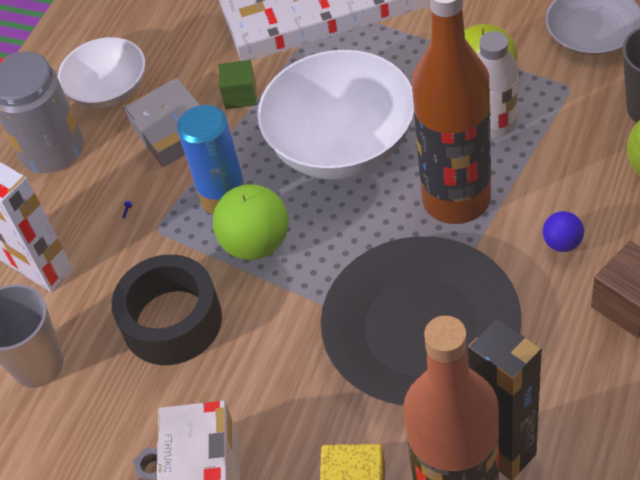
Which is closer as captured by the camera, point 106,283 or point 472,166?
point 472,166

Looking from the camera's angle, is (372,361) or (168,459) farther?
(372,361)

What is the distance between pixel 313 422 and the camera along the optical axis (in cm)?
118.4

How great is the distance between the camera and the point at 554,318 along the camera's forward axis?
1219 millimetres

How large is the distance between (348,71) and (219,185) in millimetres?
220

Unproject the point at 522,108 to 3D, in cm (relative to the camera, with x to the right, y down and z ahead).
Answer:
(23.3, -15.2, 138.8)

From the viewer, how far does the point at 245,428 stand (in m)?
1.189

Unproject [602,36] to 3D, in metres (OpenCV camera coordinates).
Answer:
(0.336, -0.242, 1.433)

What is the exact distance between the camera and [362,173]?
4.316ft

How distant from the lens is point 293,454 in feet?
3.825

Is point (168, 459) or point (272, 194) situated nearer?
point (168, 459)

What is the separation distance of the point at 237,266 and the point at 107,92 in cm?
32.3

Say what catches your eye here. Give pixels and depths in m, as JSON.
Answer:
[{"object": "bowl", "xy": [102, 72], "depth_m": 1.502}]

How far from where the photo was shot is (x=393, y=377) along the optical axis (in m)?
1.193

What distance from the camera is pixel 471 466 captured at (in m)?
0.973

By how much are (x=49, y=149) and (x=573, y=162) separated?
23.36 inches

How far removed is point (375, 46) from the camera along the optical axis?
1475 millimetres

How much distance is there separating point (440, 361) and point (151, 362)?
450 millimetres
